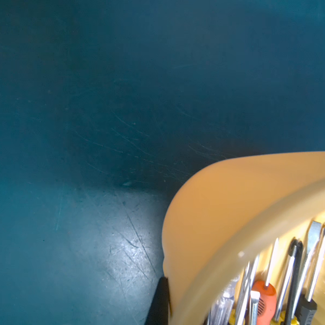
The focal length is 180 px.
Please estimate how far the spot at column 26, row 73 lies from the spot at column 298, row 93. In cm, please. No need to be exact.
19 centimeters
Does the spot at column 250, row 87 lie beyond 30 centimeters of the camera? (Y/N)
N
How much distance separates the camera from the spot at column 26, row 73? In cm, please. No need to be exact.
12 centimeters
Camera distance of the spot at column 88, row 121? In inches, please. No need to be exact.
5 inches
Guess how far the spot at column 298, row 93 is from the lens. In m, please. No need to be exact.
0.13 meters
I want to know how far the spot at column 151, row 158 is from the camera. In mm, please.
133 millimeters
